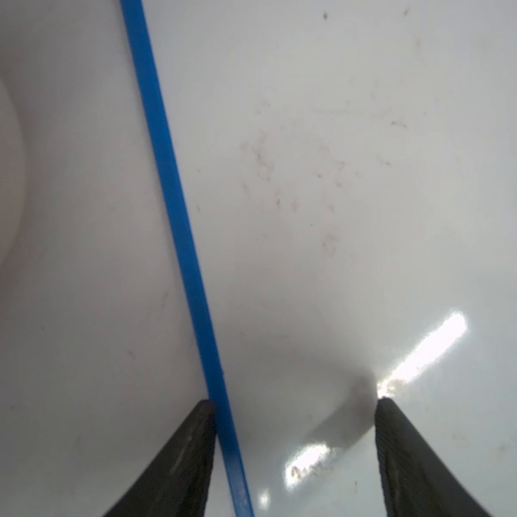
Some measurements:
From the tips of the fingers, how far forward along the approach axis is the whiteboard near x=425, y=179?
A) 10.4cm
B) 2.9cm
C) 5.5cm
B) 2.9cm
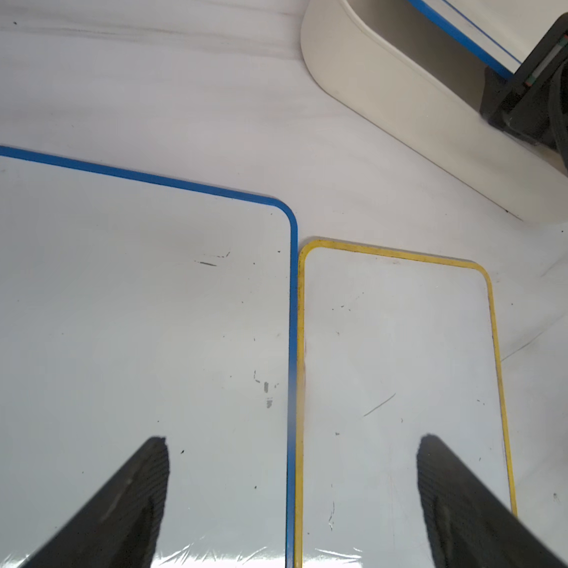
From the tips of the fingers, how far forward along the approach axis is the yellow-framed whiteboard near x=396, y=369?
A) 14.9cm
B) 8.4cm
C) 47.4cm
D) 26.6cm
A) 14.9cm
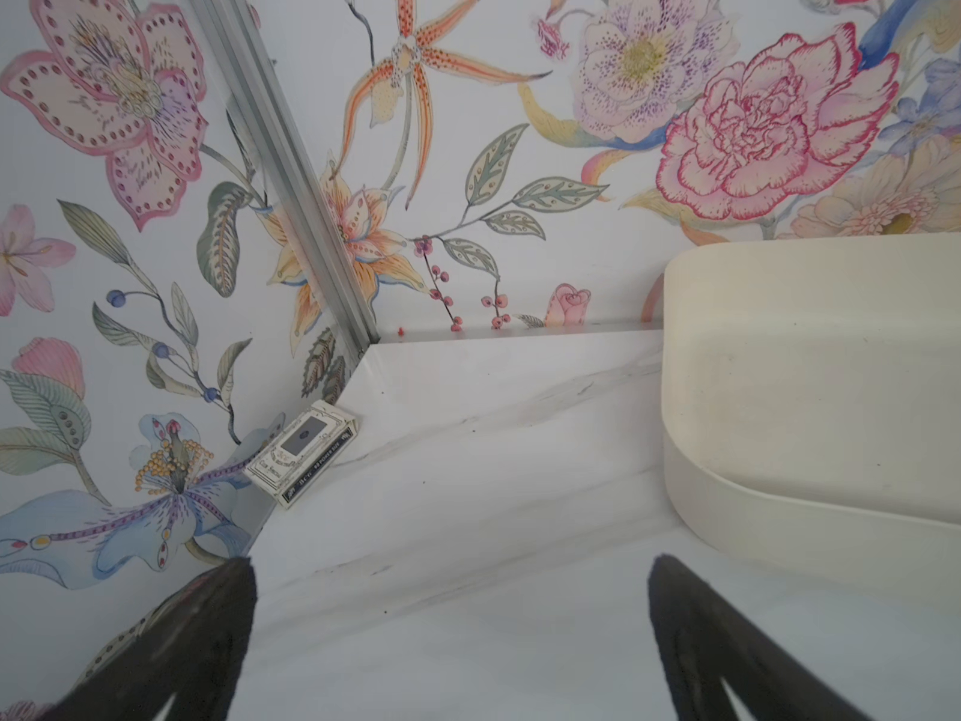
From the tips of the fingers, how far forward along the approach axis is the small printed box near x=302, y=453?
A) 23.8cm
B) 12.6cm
A) 23.8cm
